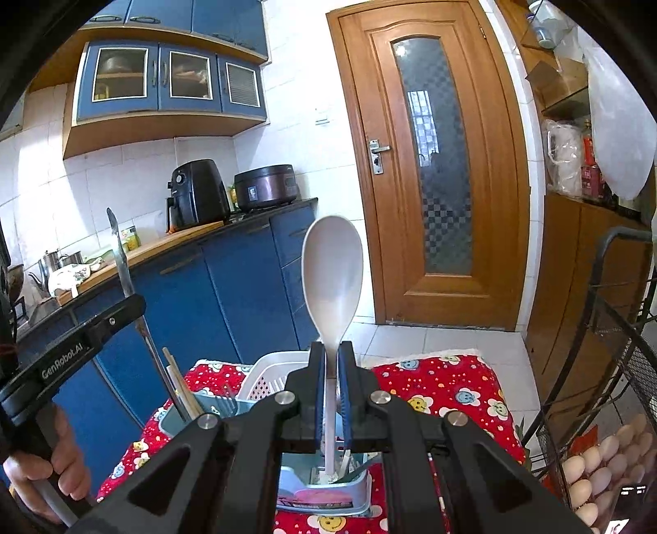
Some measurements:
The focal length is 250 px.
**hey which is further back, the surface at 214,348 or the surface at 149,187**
The surface at 149,187.

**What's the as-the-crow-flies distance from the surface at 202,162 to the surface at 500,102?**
Approx. 135.9 cm.

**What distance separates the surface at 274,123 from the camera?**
Approx. 122.3 cm.

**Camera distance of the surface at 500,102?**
Approx. 72.3 cm.

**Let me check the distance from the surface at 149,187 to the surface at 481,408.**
Approx. 140.5 cm.

